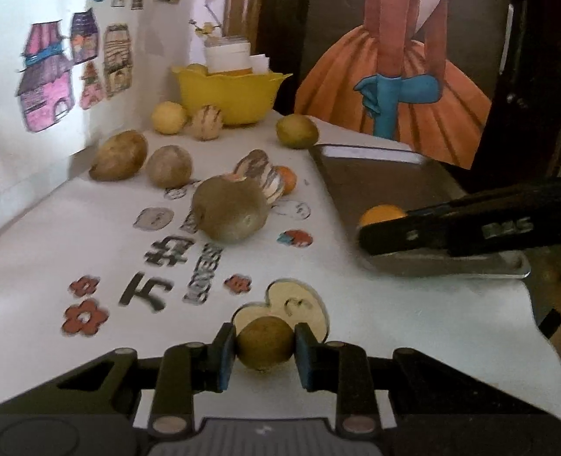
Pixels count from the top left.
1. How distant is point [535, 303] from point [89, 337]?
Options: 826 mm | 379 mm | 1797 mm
379 mm
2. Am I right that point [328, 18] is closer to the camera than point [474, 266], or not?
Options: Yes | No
No
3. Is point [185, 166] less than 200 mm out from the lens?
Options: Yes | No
No
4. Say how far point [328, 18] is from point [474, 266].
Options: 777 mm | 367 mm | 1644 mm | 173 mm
777 mm
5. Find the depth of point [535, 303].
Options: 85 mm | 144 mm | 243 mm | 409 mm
243 mm
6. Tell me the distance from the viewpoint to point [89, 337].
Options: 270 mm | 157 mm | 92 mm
157 mm
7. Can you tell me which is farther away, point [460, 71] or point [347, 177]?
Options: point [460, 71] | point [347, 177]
point [460, 71]
